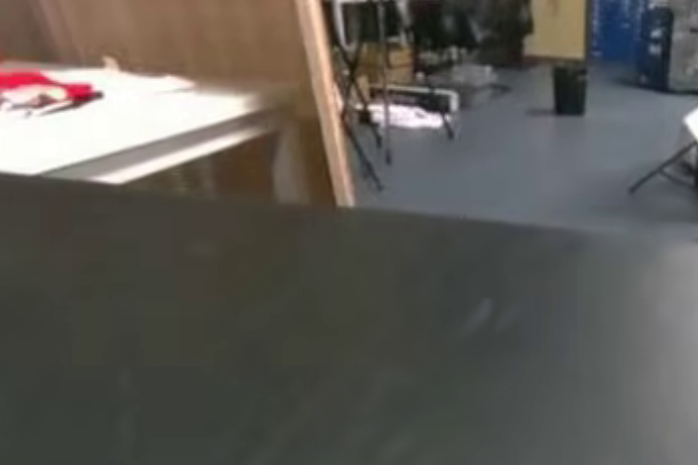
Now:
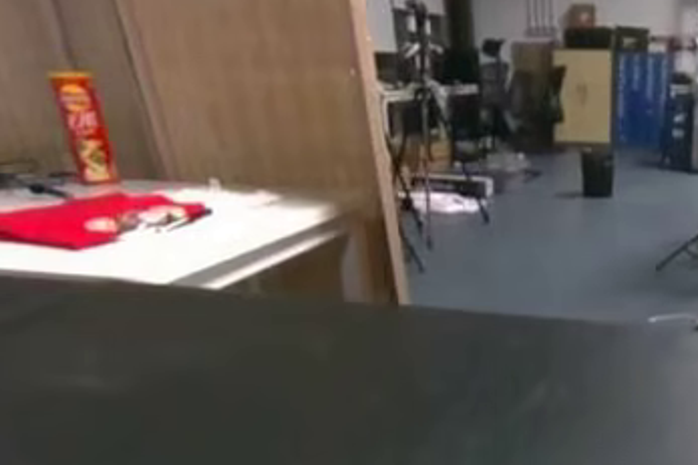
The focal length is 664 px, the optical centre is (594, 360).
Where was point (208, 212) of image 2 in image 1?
[98, 95]
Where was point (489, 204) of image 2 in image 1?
[454, 119]
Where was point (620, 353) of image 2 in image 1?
[588, 265]
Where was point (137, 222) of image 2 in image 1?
[0, 102]
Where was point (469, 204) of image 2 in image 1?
[433, 119]
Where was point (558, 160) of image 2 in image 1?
[528, 74]
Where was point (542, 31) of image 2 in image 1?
out of view
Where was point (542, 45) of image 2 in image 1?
out of view
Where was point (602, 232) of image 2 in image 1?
[573, 152]
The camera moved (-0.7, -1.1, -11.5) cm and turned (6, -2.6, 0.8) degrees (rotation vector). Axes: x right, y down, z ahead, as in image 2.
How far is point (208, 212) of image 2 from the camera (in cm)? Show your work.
In image 1: (98, 95)
Lens distortion: too large to triangulate
Depth ≈ 105.7 cm
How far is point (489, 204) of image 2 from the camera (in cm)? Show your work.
In image 1: (454, 119)
Lens distortion: small
With the camera's turn undone = (454, 119) rotated by (-6, 2.6, -0.8) degrees = (486, 198)
Parallax in y = 198 - 204 = -6 px, too small to triangulate
Depth ≈ 481.0 cm
